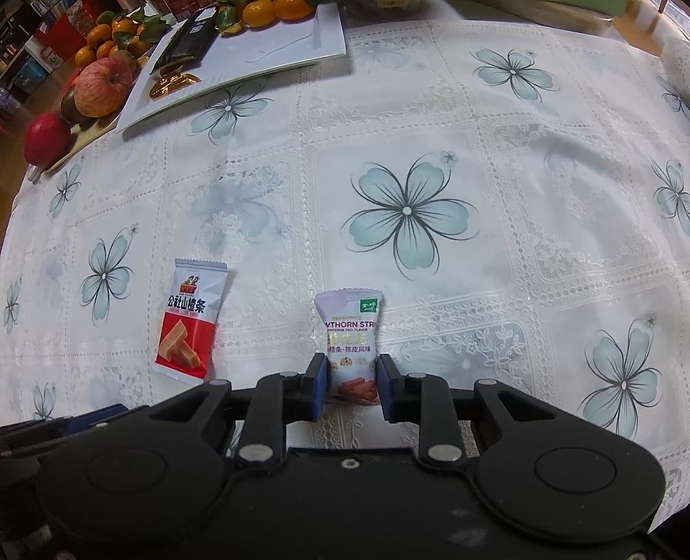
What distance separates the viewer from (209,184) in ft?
0.72

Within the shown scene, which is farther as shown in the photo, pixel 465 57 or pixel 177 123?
pixel 177 123

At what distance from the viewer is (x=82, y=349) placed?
20.4 cm

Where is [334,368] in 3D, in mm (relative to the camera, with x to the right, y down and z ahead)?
(-9, 40, 149)

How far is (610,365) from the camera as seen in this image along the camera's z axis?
14.7cm

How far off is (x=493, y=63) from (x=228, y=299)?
290mm

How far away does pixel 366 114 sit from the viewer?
0.22 m

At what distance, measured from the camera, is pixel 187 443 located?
5.4 cm

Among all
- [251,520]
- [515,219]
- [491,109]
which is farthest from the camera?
[491,109]

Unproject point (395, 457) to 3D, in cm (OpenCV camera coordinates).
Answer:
(0.8, 3.4, 5.6)

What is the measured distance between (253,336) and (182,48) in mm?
335

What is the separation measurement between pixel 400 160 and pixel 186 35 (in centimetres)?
32.1

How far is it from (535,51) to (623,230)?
199 millimetres

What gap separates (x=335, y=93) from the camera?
22.6cm

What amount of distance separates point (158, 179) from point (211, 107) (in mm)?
83

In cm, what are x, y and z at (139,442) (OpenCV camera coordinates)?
(-4.5, 3.4, 5.1)

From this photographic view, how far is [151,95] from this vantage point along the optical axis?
0.26 m

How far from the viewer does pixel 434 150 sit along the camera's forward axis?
200mm

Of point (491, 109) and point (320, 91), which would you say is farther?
point (320, 91)

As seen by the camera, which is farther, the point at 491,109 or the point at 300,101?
the point at 300,101

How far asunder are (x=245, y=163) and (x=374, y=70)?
0.436ft

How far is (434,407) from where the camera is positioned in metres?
0.08

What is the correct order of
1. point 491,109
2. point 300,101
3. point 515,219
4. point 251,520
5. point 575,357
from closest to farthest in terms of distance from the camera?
point 251,520
point 575,357
point 515,219
point 491,109
point 300,101
